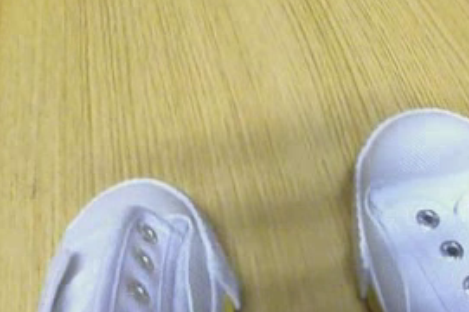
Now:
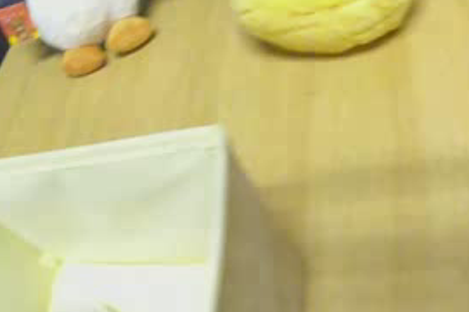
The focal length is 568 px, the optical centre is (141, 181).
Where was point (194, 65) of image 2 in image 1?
out of view
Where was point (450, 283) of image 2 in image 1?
[17, 202]
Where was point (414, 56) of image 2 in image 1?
out of view
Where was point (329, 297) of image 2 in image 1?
out of view
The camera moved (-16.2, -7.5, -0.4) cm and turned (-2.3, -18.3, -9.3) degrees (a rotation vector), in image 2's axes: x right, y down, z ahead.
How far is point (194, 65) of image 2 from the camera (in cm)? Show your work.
Match in image 1: out of view, so can't triangulate
Depth by eye ~ 52.9 cm
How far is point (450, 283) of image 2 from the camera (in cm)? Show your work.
Match in image 1: (17, 202)
Lens distortion: too large to triangulate
Depth by eye ~ 31.1 cm
